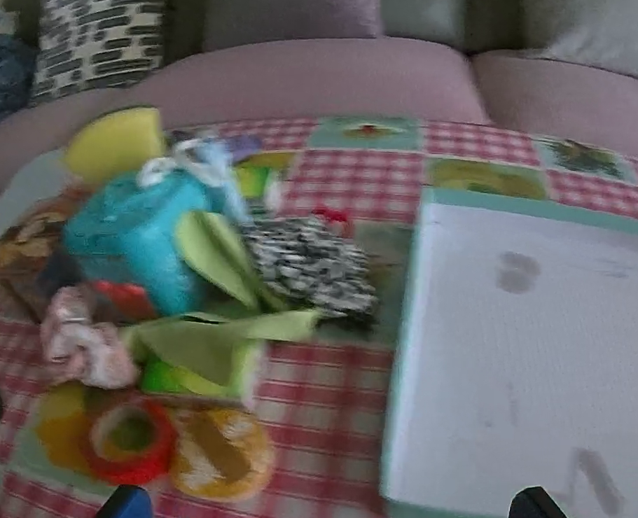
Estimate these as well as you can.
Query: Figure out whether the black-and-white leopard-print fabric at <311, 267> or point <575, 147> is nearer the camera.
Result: the black-and-white leopard-print fabric at <311, 267>
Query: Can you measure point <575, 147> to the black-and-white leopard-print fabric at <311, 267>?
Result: roughly 38.2 centimetres
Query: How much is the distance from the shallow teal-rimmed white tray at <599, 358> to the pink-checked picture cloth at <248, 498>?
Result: roughly 21.7 centimetres
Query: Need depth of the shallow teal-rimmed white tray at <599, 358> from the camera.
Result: roughly 21.6 centimetres
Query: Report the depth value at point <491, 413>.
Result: roughly 20.1 centimetres
